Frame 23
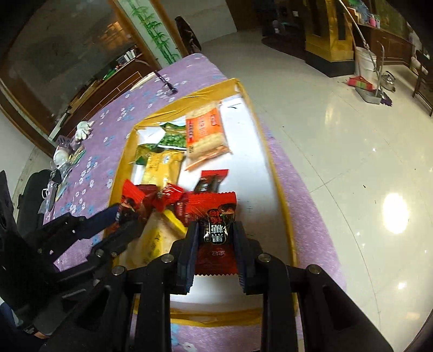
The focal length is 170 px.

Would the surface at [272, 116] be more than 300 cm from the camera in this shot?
no
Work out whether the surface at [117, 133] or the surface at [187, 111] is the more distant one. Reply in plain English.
Comparing the surface at [187, 111] and the surface at [117, 133], the more distant object is the surface at [117, 133].
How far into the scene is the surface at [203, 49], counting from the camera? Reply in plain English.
The surface at [203, 49] sits 284.8 cm from the camera.
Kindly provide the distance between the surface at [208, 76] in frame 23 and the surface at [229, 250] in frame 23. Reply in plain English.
The distance from the surface at [208, 76] in frame 23 to the surface at [229, 250] in frame 23 is 42.9 cm.
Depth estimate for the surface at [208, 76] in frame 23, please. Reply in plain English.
Seen from the camera, the surface at [208, 76] in frame 23 lies at a depth of 38.1 cm.
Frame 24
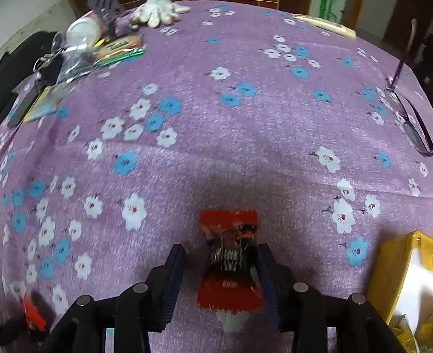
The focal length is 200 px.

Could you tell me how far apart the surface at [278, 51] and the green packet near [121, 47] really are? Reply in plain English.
The actual distance between the surface at [278, 51] and the green packet near [121, 47] is close to 24.1 cm.
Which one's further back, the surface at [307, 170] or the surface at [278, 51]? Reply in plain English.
Seen from the camera, of the surface at [307, 170] and the surface at [278, 51] the further one is the surface at [278, 51].
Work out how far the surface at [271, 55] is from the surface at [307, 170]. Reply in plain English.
As the crow flies, the surface at [271, 55] to the surface at [307, 170] is 17.8 cm.
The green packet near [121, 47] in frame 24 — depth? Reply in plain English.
The camera sees the green packet near [121, 47] in frame 24 at a depth of 24.7 cm.
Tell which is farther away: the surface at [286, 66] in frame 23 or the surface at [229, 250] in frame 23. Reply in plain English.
Comparing the surface at [286, 66] in frame 23 with the surface at [229, 250] in frame 23, the object at greater depth is the surface at [286, 66] in frame 23.
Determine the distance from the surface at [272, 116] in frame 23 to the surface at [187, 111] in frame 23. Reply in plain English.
The actual distance between the surface at [272, 116] in frame 23 and the surface at [187, 111] in frame 23 is close to 120.7 cm.
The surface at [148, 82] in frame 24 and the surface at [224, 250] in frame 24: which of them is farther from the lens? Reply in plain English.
Checking the surface at [148, 82] in frame 24 against the surface at [224, 250] in frame 24, the farther from the camera turns out to be the surface at [148, 82] in frame 24.
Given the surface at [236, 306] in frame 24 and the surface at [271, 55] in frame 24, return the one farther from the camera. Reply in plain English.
Depth comparison of the surface at [236, 306] in frame 24 and the surface at [271, 55] in frame 24: the farther is the surface at [271, 55] in frame 24.
